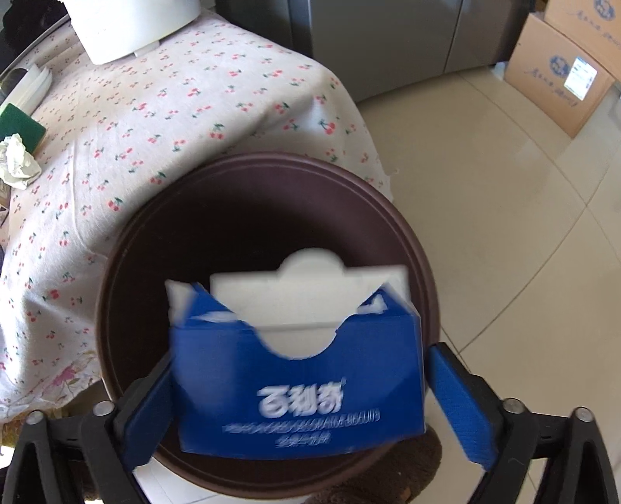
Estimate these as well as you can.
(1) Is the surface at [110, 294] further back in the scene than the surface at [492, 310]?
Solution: No.
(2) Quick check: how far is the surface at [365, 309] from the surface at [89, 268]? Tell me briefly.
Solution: 22.2 cm
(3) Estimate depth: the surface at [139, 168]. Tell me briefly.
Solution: Estimated at 17.6 cm.
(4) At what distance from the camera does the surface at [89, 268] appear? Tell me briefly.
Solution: Around 17.8 cm.
